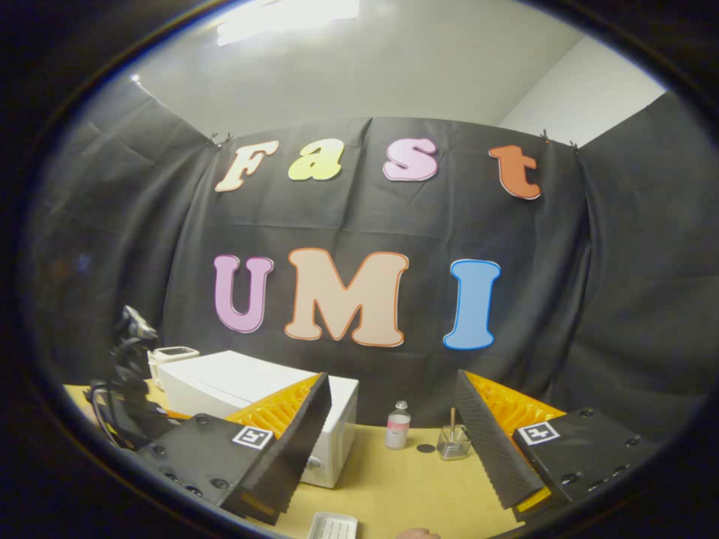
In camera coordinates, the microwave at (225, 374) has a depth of 0.457 m.
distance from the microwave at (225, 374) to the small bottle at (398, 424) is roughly 0.464 m
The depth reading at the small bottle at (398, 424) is 0.508 m.
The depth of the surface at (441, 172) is 0.733 m.
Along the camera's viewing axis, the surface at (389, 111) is 1.689 m out.
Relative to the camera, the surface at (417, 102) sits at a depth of 1.533 m.
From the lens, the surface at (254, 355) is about 0.746 m away.
